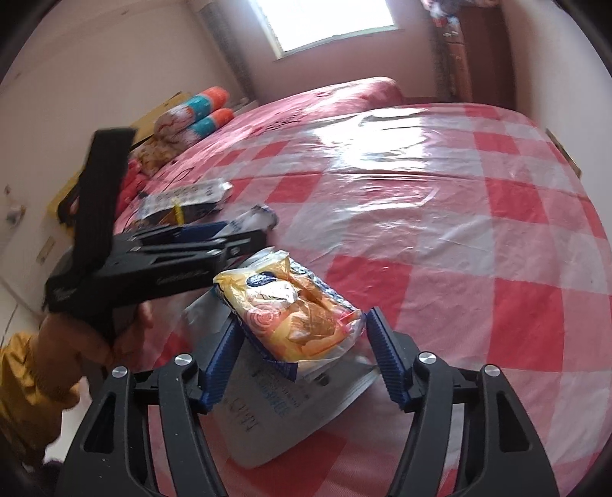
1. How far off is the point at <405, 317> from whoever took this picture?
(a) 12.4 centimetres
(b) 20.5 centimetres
(a)
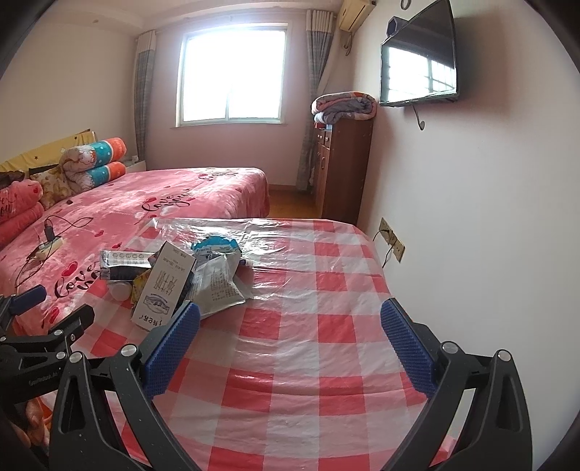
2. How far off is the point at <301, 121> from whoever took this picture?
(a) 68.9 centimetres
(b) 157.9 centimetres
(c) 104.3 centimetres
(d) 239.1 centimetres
(d)
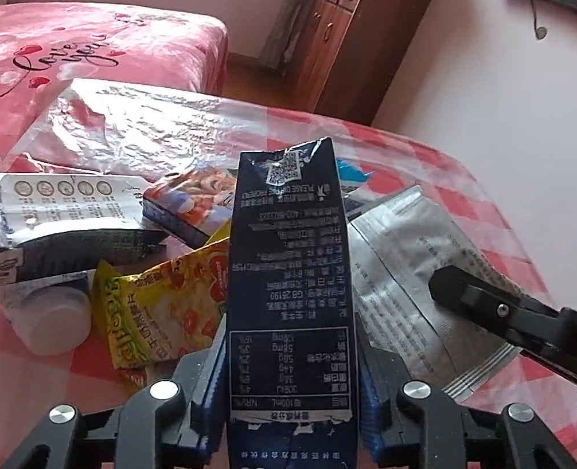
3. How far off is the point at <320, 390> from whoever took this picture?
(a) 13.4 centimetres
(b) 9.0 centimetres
(b)
